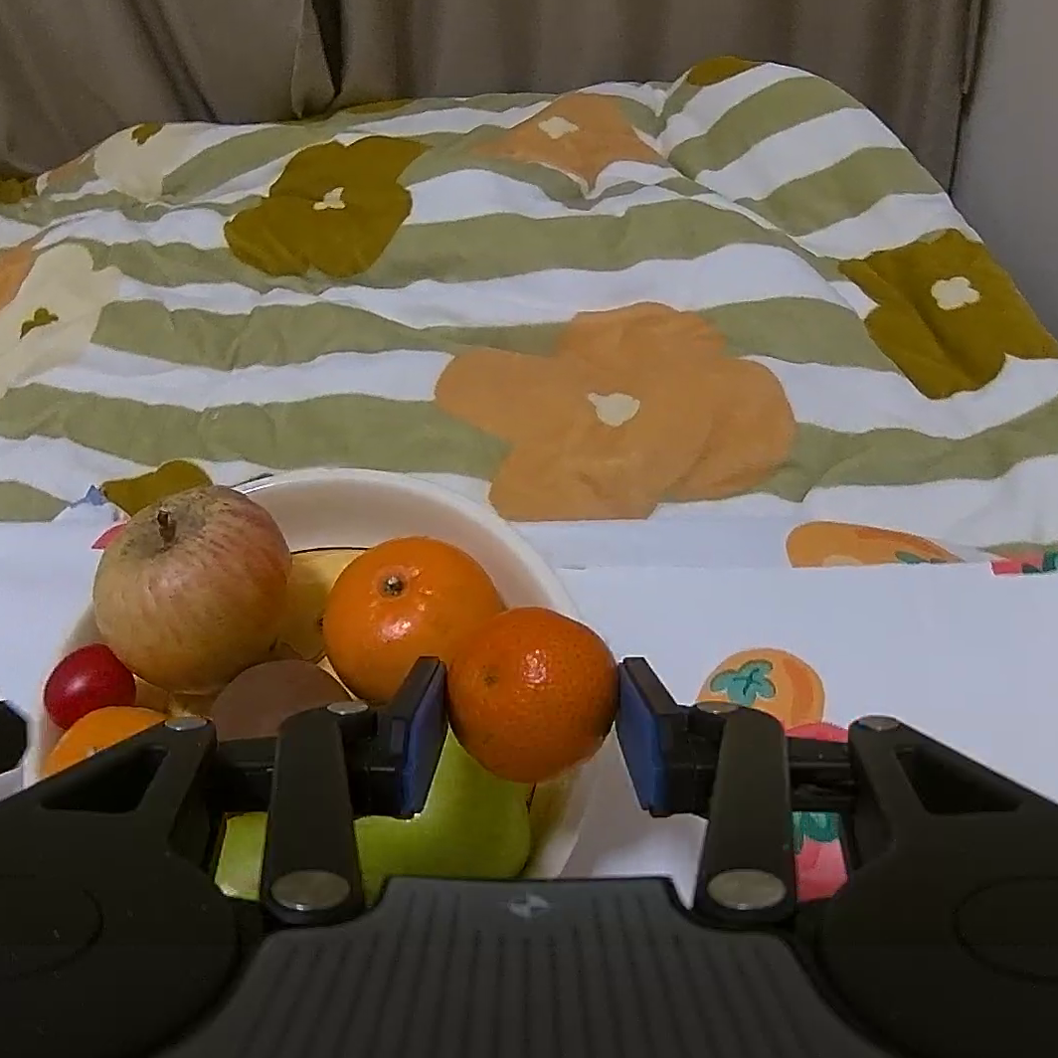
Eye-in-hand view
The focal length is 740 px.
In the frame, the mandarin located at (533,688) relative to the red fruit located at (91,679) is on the right.
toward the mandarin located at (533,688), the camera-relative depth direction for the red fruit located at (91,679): closer
